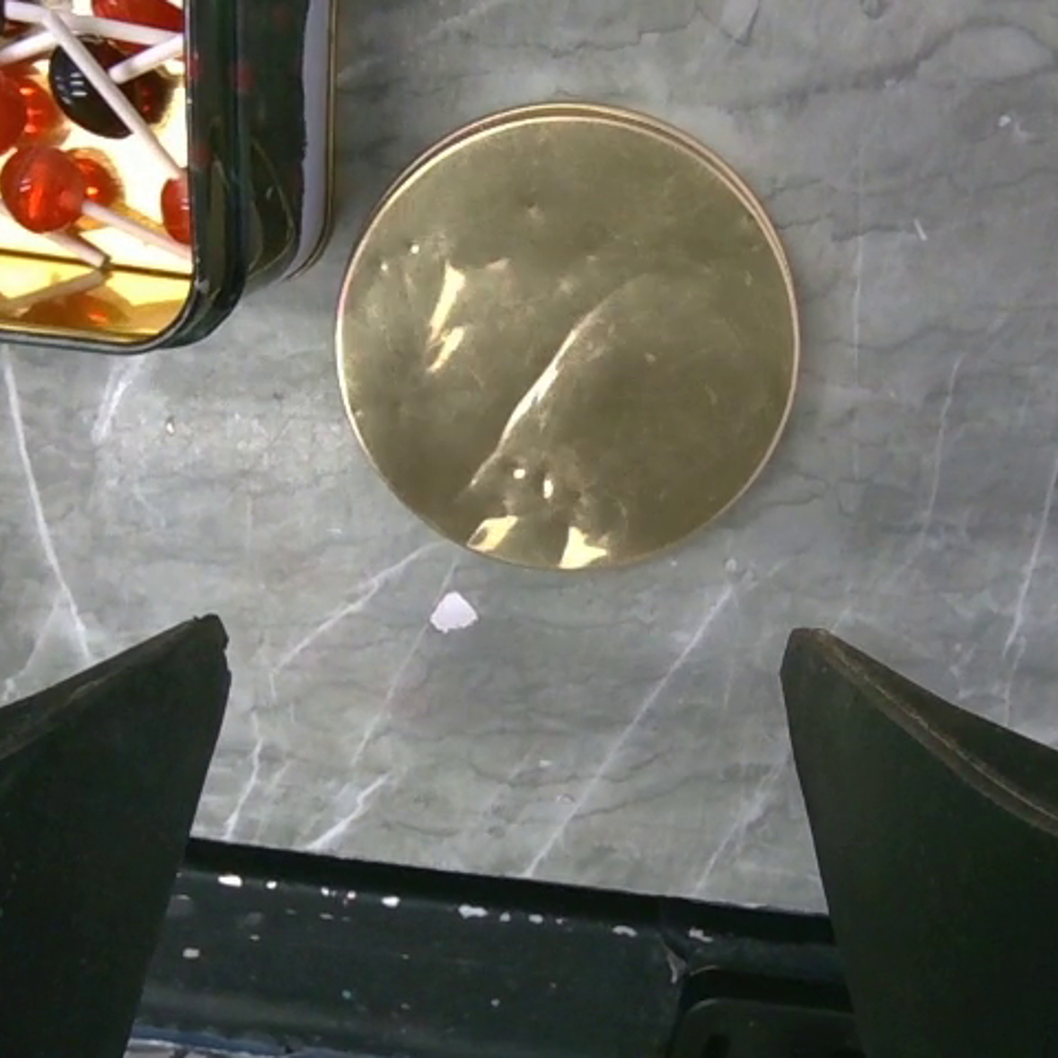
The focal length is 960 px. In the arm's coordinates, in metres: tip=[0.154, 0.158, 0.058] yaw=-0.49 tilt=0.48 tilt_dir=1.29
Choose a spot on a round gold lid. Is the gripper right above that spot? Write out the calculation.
Round gold lid: at (567, 331)
Going straight down, the gripper lands at: (530, 540)
Error right in the picture ~ 0.007 m
Error up in the picture ~ 0.041 m
Picture right, in the arm's axes = (cos(yaw), sin(yaw)) = (cos(-0.49), sin(-0.49)) = (0.882, -0.471)
Picture up, in the arm's axes = (-sin(yaw), cos(yaw)) = (0.471, 0.882)
Move = error right * picture right + error up * picture up = 0.007 * (0.882, -0.471) + 0.041 * (0.471, 0.882) = (0.025, 0.033) m
New position = tip + move = (0.154, 0.158) + (0.025, 0.033) = (0.179, 0.191) m
Length of the move = sqrt(0.025**2 + 0.033**2) = 0.041 m
Lined up (within 0.02 m)? 0.041 >= 0.02, so no
